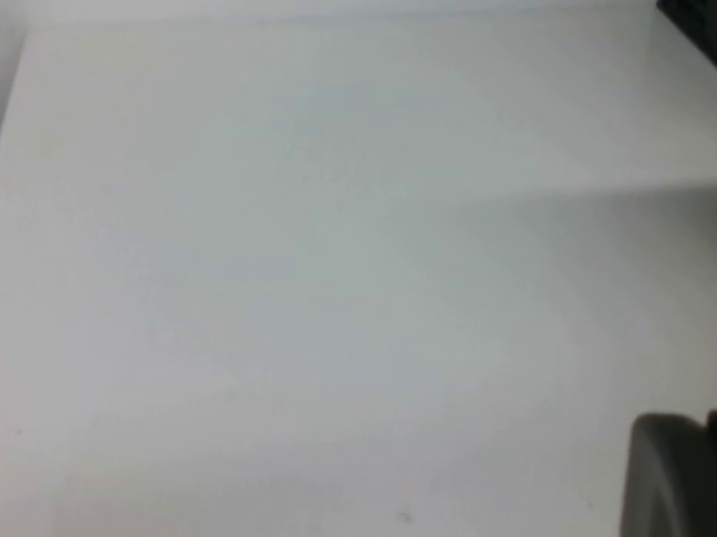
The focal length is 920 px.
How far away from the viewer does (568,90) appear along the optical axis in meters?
0.533

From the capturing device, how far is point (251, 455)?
0.314 m

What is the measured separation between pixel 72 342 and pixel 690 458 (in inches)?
11.36

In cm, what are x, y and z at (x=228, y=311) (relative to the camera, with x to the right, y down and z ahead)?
(-5.2, 1.7, 36.7)

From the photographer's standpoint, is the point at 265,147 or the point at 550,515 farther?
the point at 265,147

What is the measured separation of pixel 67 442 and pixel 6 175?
0.169 m

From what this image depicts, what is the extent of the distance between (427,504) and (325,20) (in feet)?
1.179

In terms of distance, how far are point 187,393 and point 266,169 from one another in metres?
0.149

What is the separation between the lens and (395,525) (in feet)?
0.977

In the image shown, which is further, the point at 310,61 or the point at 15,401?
the point at 310,61

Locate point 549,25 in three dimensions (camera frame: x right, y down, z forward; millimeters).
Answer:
(123, -157, 597)

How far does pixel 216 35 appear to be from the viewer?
1.801 ft

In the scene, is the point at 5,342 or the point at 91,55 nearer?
the point at 5,342

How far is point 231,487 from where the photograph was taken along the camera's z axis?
0.303 metres

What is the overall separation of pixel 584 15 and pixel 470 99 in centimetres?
15.0

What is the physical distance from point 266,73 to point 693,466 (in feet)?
1.478

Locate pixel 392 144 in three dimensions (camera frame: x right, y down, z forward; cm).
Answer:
(1.8, -6.4, 47.3)

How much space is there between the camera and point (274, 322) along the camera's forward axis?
36.5 cm

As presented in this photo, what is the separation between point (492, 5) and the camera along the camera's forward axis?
1.964 ft

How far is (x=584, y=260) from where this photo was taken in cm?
41.3

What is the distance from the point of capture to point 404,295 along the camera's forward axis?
1.260 ft
